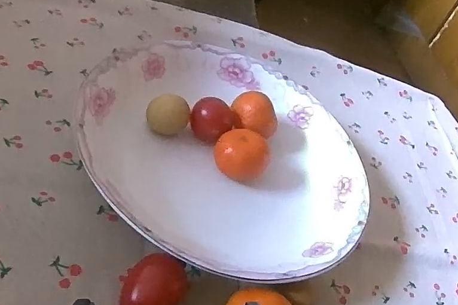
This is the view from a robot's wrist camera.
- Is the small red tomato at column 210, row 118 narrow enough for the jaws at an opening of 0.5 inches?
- no
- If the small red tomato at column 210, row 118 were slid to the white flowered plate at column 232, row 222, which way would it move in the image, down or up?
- down
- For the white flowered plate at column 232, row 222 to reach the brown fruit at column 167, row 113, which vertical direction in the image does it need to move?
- up
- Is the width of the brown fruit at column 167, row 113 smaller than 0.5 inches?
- no
